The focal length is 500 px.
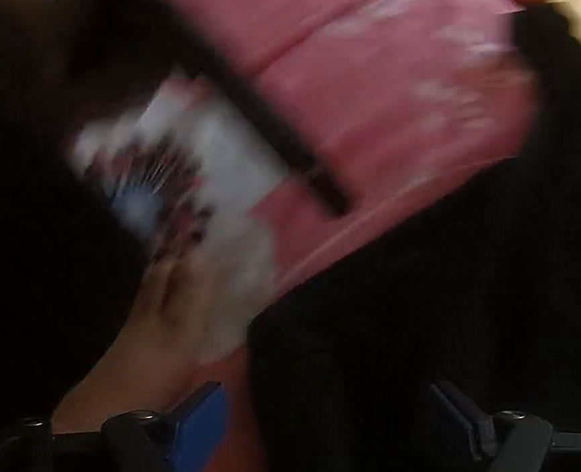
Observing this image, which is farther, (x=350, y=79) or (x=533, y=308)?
(x=350, y=79)

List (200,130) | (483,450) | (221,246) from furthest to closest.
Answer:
(200,130) → (221,246) → (483,450)

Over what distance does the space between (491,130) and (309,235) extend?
18.2 cm

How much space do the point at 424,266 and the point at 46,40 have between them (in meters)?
0.243

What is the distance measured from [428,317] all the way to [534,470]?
21.5 cm

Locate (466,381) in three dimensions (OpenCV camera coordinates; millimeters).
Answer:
(95, 79, 253)

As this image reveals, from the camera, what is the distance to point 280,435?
246mm

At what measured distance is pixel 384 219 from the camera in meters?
0.324

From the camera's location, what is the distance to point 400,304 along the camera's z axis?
28.6 cm

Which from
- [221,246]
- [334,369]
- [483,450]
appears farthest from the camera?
[221,246]

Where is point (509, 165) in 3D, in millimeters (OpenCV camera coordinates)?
(160, -54, 344)

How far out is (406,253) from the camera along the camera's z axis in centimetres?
30.7

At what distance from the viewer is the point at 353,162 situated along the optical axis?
35.3cm

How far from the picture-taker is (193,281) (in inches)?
11.98

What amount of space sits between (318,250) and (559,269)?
0.159 metres

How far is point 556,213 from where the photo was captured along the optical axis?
1.052 ft

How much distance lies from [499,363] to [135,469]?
0.783 feet

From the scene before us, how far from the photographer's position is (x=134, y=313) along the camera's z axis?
295 mm

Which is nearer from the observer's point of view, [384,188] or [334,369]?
[334,369]

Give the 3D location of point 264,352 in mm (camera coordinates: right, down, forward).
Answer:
(-15, 64, 273)

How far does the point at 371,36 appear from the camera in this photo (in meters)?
0.454

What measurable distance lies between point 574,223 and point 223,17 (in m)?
0.372

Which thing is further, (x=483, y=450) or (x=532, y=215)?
(x=532, y=215)
